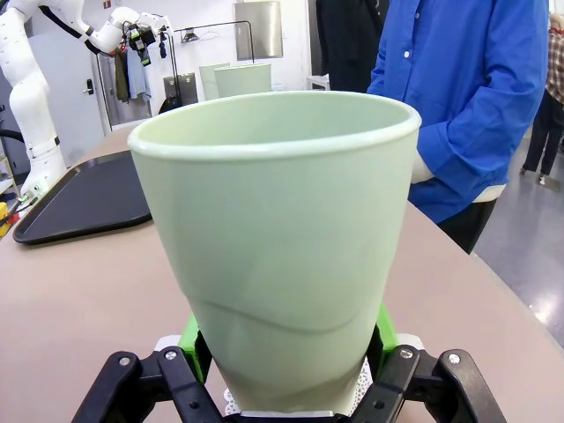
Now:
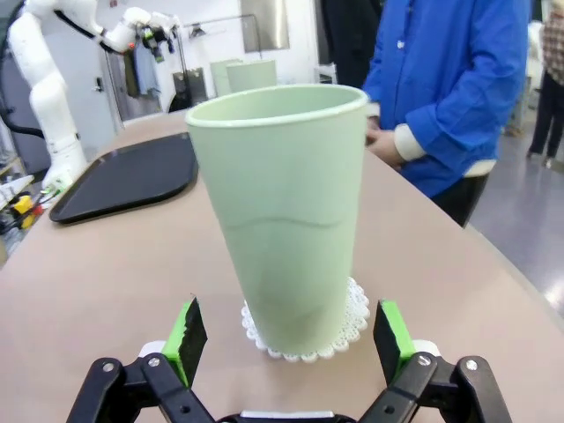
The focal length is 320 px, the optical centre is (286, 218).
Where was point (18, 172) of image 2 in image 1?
[5, 172]
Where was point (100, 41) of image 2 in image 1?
[86, 40]
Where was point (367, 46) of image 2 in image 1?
[362, 57]
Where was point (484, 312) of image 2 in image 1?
[519, 388]
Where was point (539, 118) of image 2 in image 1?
[534, 134]
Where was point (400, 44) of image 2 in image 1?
[407, 53]
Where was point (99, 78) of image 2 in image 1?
[89, 80]
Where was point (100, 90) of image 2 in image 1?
[90, 92]
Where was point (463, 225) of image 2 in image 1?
[469, 251]
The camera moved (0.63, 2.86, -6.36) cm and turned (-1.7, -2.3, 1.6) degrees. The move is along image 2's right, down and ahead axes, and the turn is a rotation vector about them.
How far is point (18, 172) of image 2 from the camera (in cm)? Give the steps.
In image 1: (5, 172)
Lens distortion: too large to triangulate
Depth ≈ 268.0 cm
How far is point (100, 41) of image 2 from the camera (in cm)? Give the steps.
In image 1: (86, 40)
Lens distortion: too large to triangulate
Depth ≈ 88.9 cm
